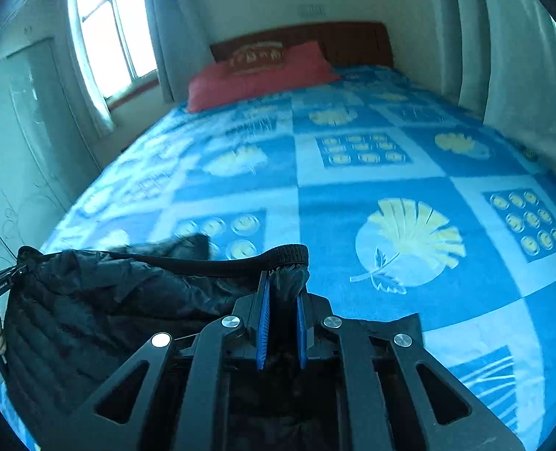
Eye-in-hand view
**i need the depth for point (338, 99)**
Depth: 648 millimetres.

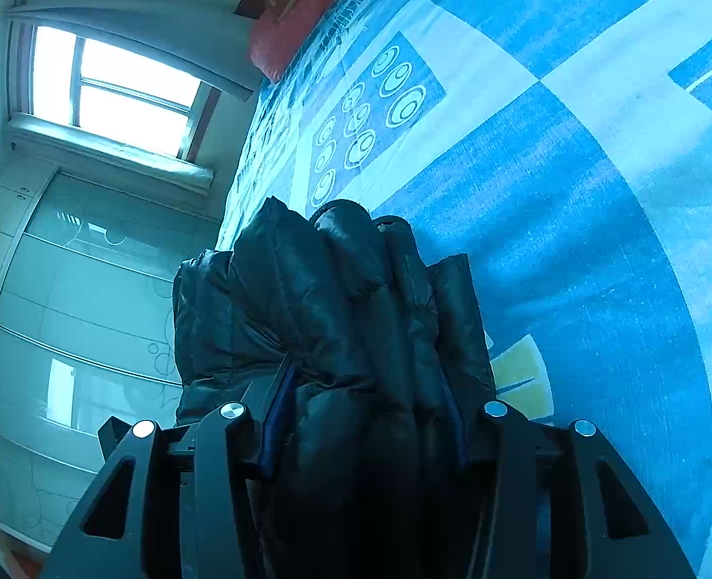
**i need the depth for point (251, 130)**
Depth: 1033 millimetres.

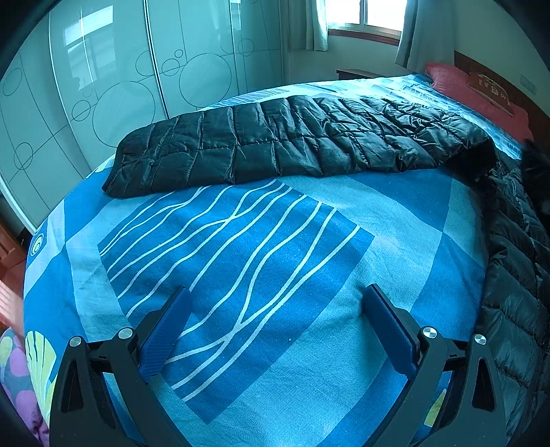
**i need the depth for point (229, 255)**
Depth: 116 millimetres.

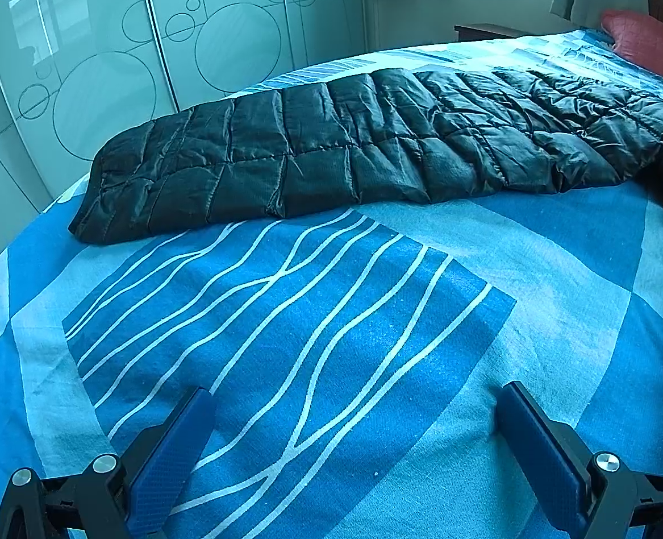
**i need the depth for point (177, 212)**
Depth: 172 millimetres.

